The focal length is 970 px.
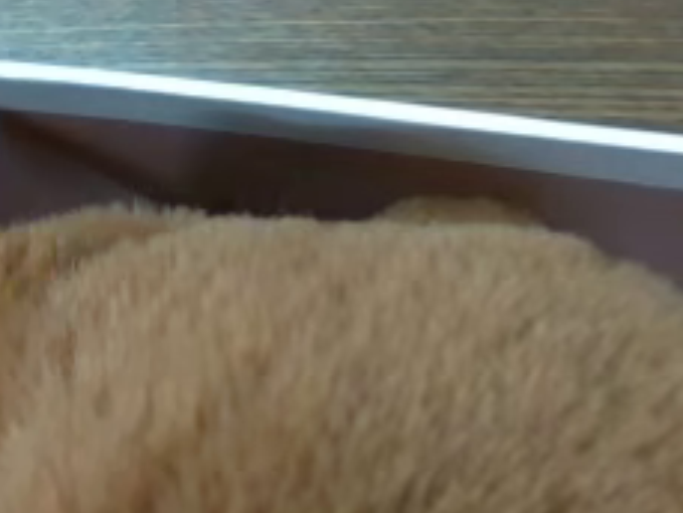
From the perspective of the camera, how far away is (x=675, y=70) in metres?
0.18

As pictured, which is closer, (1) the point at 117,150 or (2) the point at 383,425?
(2) the point at 383,425

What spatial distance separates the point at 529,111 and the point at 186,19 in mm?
75

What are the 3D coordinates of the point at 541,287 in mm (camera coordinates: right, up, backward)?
(14, -2, -65)

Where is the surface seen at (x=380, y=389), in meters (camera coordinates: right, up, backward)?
(0.002, -0.008, -0.061)

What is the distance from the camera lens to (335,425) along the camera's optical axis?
60 millimetres

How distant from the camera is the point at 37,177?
128mm

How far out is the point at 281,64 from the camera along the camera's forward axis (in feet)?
0.66

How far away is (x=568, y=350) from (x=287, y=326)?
1.8 cm

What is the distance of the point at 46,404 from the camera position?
6.6cm

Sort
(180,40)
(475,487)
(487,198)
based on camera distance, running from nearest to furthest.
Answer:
(475,487), (487,198), (180,40)

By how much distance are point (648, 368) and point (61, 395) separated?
0.04 meters

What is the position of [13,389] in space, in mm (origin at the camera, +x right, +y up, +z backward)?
(-23, -9, -68)

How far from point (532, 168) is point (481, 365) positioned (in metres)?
0.05

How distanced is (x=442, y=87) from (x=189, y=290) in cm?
13.1

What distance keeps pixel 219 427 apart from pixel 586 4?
14.9 centimetres

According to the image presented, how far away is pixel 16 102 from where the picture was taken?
114 mm

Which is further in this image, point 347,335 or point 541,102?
point 541,102

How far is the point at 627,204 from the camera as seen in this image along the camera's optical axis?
0.11m

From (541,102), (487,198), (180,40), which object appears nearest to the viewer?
(487,198)

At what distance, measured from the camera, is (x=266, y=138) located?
11.1cm

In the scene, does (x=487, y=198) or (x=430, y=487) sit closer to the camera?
(x=430, y=487)

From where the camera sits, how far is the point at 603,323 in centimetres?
6.3
